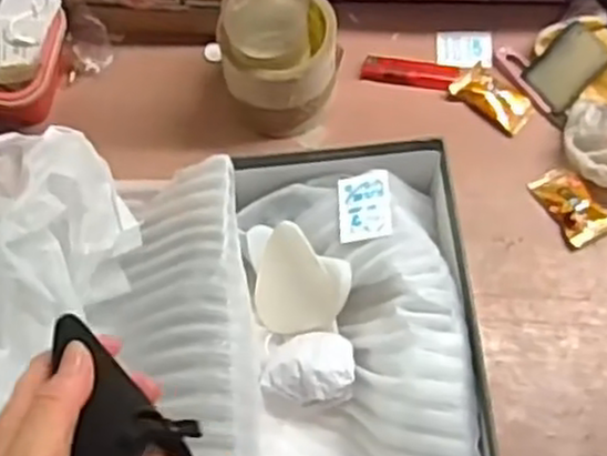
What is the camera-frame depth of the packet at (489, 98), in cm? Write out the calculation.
Edges: (458, 77), (527, 122)
Actual size across the line of sight ≈ 6.6 cm
Size in pixels = √((527 - 458)² + (122 - 77)²) = 82 px
Focal length ≈ 830 px
Depth = focal length · actual size / size in pixels = 830 · 6.6 / 82 = 66.8 cm
